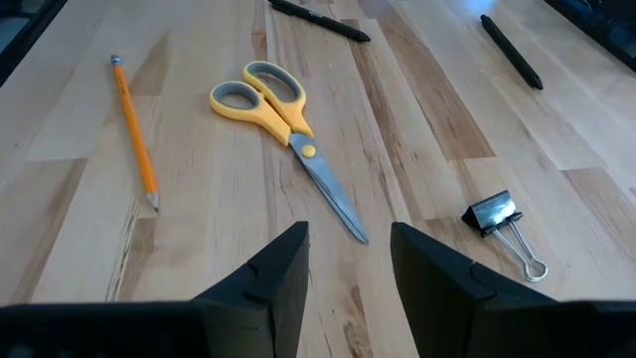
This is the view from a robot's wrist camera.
<question>How far back from the lens is point (173, 135)? [inches]</question>
<answer>9.8</answer>
<question>How far does the camera sit from point (153, 214)? [inches]</question>
<answer>8.1</answer>
<question>camera to the yellow-handled scissors seen at (283, 129) distance pls
[inches]</question>
<answer>9.8</answer>
<question>Can you tell me which is farther away, point (221, 245) or point (335, 184)?</question>
<answer>point (335, 184)</answer>
<question>At what distance from the camera does point (373, 284) appear? [inches]</question>
<answer>7.3</answer>
<question>What's the distance to point (409, 53) from the camera position? [inches]</question>
<answer>13.5</answer>
<question>Say how far the yellow-handled scissors seen at (283, 129) is from point (221, 245). [inches]</question>
<answer>4.0</answer>
